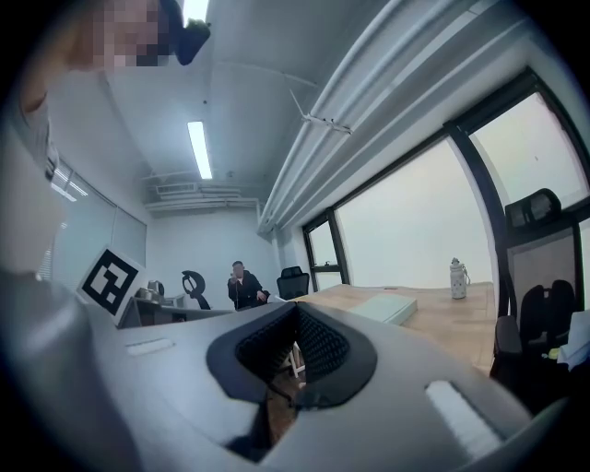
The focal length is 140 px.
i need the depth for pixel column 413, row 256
Around 103.9 centimetres.
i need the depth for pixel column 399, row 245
Around 116.8 centimetres.
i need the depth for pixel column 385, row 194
Around 125.6 centimetres.
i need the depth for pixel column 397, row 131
Around 73.0 centimetres.
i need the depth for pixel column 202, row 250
Around 281.9 centimetres.
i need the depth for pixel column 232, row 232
Around 320.2 centimetres.
